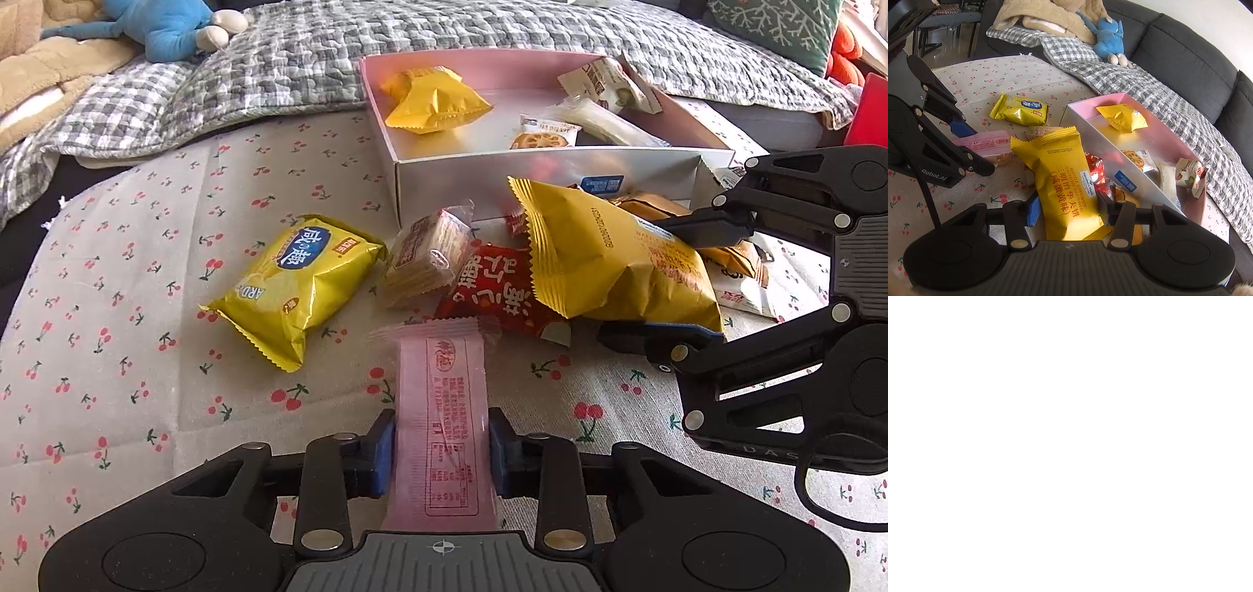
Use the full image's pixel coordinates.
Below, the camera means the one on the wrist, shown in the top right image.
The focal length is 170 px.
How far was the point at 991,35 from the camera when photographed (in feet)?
2.006

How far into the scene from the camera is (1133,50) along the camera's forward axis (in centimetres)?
74.1

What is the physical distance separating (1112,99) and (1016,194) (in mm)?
263

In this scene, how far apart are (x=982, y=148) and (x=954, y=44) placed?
2.307m

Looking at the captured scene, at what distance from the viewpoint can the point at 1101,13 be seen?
70.9cm

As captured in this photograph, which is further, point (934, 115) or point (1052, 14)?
point (1052, 14)

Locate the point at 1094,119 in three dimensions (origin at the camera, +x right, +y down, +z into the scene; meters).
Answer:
(0.048, -0.065, 0.309)

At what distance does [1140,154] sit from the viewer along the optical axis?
258 millimetres

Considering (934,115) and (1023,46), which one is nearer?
(934,115)

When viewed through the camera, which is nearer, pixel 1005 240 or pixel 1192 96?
pixel 1005 240

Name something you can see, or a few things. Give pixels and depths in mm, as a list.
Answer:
- bar [988, 143]: 170 mm
- big yellow waffle pack [1066, 177]: 122 mm

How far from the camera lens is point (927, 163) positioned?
0.246 feet

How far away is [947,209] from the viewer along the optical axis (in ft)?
0.424

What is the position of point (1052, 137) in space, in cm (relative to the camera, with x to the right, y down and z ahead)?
(-1.3, -1.3, 13.6)

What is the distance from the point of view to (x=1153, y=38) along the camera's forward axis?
0.656 meters

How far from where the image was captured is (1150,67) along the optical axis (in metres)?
0.694

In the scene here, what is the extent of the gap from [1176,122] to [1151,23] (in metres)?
0.768

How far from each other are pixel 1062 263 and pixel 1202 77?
0.942 m
